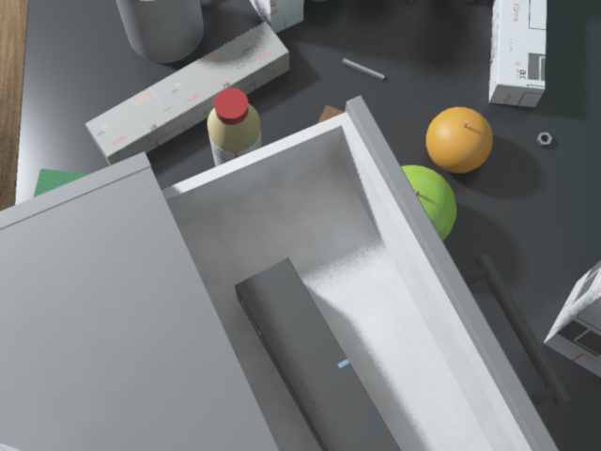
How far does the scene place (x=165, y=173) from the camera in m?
0.892

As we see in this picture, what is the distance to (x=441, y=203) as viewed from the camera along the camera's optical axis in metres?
0.807

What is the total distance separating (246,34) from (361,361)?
411mm

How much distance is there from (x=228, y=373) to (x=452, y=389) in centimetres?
17.6

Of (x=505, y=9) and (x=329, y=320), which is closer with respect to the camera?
(x=329, y=320)

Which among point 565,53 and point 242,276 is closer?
point 242,276

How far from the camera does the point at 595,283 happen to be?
74.2 cm

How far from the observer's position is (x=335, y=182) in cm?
68.4

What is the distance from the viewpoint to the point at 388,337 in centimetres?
64.3

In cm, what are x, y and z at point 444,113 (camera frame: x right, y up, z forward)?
(14.1, 11.0, 86.3)

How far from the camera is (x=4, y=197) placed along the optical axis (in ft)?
5.691

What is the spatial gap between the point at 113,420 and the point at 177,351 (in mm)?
56

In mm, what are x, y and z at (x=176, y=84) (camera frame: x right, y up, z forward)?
(-125, 142, 885)

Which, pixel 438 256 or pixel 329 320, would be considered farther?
pixel 329 320

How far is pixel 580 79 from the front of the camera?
93.3 cm

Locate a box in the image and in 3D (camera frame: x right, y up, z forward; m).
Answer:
[189,95], at (-0.111, 0.130, 0.881)

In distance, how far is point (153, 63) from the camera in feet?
3.068
